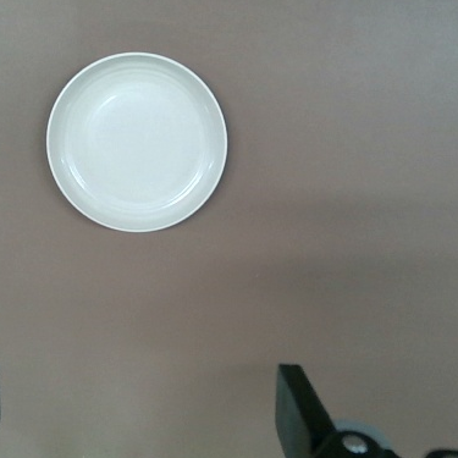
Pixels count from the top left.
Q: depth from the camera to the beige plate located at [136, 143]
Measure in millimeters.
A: Depth: 542mm.
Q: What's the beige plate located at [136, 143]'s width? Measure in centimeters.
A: About 19.9cm, judging by the image.
